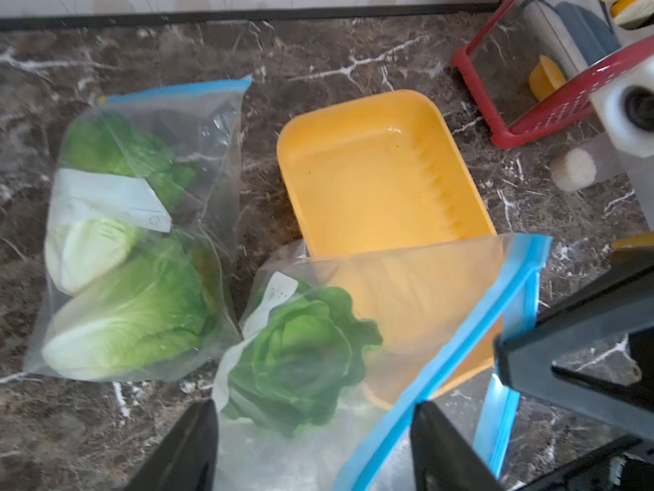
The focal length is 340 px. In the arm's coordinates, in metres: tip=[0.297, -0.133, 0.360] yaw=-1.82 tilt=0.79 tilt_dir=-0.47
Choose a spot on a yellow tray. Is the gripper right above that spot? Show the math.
Yellow tray: pixel (374, 173)
Where the gripper would land: (250, 357)
Error right in the picture ≈ 0.172 m
Error up in the picture ≈ 0.244 m
Picture right, in the arm's axes = (cos(yaw), sin(yaw)) = (cos(-1.82), sin(-1.82)) = (-0.247, -0.969)
Picture up, in the arm's axes = (-sin(yaw), cos(yaw)) = (0.969, -0.247)
Move = error right × picture right + error up × picture up = 0.172 × (-0.247, -0.969) + 0.244 × (0.969, -0.247) = (0.194, -0.227) m
Target = tip + move = (0.297, -0.133) + (0.194, -0.227) = (0.491, -0.360) m
Distance to move = √(0.194² + (-0.227)²) = 0.299 m
Lined up (within 0.02 m)? 0.299 ≥ 0.02, so no
